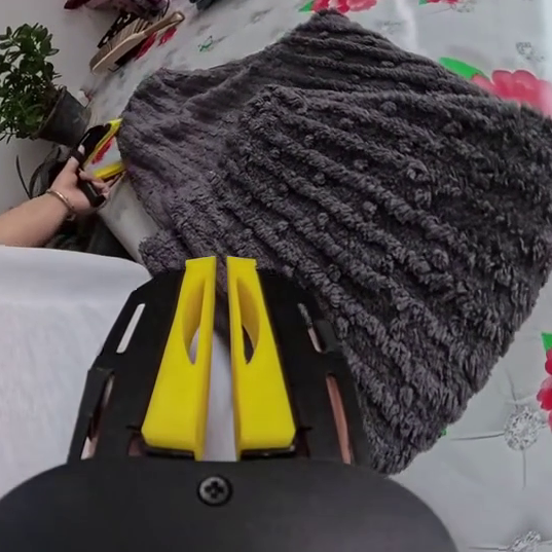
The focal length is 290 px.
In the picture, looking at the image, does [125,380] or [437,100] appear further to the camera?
[437,100]

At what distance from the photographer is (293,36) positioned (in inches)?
11.90

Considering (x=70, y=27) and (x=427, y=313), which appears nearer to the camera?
(x=427, y=313)

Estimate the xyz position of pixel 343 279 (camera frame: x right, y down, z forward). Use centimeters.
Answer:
(5.2, 0.2, 22.1)

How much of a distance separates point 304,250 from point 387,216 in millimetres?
72

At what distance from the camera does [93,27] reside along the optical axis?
33.45 inches

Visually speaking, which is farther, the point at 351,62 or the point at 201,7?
the point at 201,7

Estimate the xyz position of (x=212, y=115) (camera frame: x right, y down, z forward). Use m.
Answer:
(-0.087, -0.245, 0.395)

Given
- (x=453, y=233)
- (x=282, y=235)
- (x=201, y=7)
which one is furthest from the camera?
(x=201, y=7)

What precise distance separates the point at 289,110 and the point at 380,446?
312mm

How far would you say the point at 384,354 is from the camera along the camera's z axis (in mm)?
190

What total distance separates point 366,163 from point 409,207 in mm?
53

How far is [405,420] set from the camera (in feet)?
0.573

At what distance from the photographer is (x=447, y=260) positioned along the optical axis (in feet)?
0.591

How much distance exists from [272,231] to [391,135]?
13.0cm

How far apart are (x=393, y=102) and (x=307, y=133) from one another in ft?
0.281

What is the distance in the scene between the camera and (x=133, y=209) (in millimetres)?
524

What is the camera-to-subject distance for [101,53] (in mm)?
779

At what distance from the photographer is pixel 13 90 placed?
1.871 feet

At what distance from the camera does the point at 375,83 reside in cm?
25.8

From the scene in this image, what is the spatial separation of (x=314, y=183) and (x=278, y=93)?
0.417 feet

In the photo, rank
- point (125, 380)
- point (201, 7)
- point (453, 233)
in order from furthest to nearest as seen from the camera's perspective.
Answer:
point (201, 7) → point (453, 233) → point (125, 380)

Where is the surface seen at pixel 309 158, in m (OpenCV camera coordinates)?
(0.034, -0.106, 0.256)
